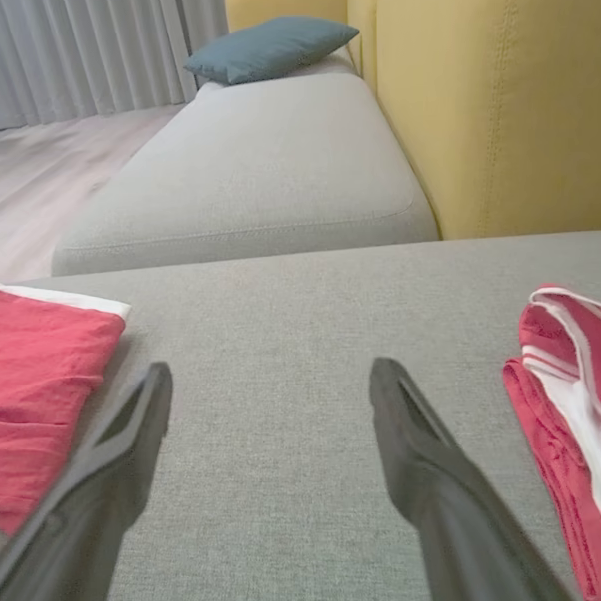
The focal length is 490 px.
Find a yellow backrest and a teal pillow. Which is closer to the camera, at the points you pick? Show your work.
Yellow backrest: pixel (576, 58), depth ≈ 45.3 cm
Teal pillow: pixel (260, 53), depth ≈ 154.2 cm
Comparison: 45.3 < 154.2
Closer to the camera: yellow backrest
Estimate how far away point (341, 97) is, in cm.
115.6
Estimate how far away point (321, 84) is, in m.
1.315
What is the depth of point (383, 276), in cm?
41.4
